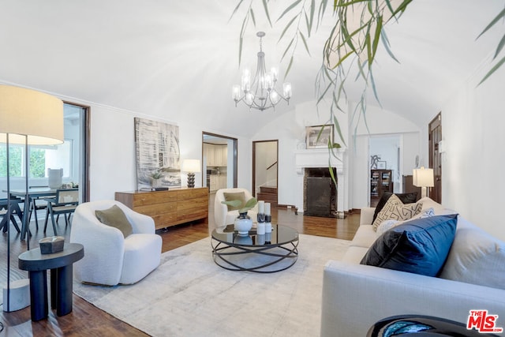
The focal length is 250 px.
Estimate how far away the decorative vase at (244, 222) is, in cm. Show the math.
Endpoints: (243, 212), (243, 235)
Actual size ≈ 28.6 cm
Apparent size = 235 - 212 = 23 px
Distance = focal length × actual size / apparent size = 250 × 28.6 / 23 = 310.9 cm
